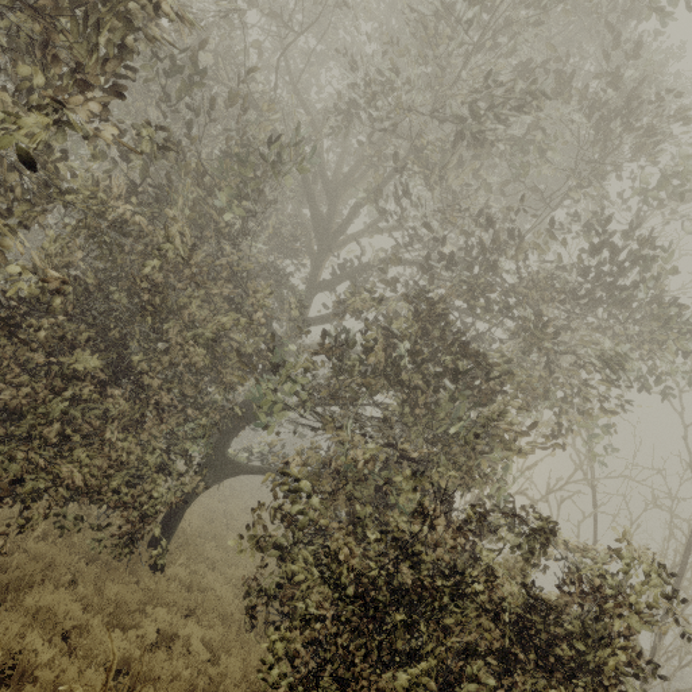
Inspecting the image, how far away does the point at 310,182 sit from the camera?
33.1ft

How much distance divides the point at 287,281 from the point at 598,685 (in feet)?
28.3

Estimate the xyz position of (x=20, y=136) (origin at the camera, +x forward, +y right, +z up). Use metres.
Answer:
(2.20, -1.68, 1.07)

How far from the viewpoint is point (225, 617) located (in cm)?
793

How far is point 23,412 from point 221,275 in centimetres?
341

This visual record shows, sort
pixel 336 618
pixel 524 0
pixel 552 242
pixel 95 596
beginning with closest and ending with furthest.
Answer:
pixel 336 618
pixel 95 596
pixel 524 0
pixel 552 242

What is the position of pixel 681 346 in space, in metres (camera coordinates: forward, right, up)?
(6.86, 5.04, -0.03)

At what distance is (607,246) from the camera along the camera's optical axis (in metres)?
7.39

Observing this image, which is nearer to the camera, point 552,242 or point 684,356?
point 684,356

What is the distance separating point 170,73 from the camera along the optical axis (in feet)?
18.6

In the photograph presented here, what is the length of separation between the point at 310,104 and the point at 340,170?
89.1 inches

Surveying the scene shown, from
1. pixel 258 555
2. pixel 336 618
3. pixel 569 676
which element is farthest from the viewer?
pixel 258 555

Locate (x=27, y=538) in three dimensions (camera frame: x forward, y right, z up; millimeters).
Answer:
(6842, -5441, -3298)

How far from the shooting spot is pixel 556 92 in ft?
24.3

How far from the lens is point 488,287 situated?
6.90 meters

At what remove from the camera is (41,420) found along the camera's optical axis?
5.19m

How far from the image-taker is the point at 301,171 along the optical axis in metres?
5.25

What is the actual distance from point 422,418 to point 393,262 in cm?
319

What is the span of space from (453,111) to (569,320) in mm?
3792

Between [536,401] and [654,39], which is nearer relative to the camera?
[536,401]

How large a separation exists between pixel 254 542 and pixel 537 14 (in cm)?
872

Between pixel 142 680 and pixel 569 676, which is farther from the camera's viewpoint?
pixel 142 680

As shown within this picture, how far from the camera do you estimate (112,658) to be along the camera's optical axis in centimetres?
277
